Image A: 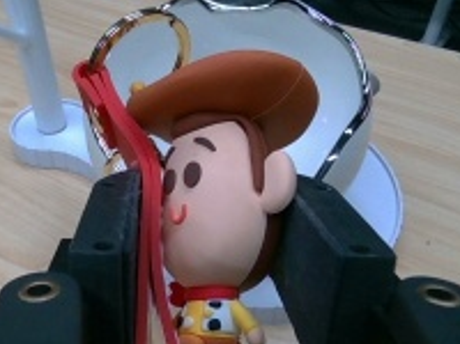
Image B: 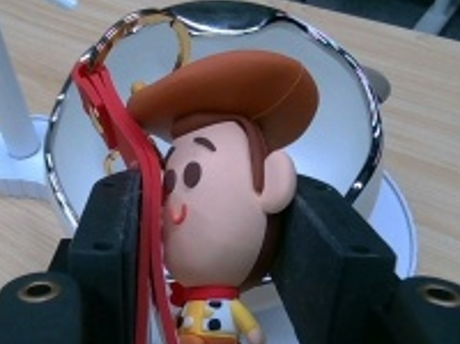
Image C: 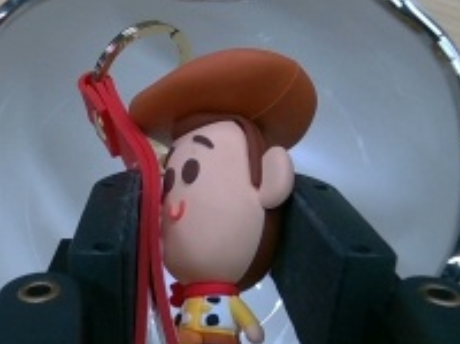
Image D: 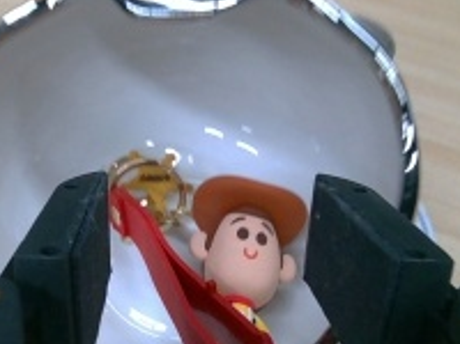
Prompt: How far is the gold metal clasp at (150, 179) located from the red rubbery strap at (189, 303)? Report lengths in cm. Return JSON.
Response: {"value_cm": 7.3}

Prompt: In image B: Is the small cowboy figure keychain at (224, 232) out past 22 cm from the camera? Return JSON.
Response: {"value": false}

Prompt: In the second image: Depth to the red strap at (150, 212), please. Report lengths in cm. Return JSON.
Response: {"value_cm": 9.5}

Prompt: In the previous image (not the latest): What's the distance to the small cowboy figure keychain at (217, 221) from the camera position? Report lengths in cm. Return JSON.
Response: {"value_cm": 9.2}

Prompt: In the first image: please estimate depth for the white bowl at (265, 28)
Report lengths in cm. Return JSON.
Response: {"value_cm": 25.7}

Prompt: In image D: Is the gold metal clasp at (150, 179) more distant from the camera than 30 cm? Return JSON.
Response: {"value": false}

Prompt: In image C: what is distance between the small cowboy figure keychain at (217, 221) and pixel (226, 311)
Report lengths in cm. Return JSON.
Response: {"value_cm": 1.6}

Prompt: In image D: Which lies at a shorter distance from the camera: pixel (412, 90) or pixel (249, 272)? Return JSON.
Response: {"value": "pixel (249, 272)"}

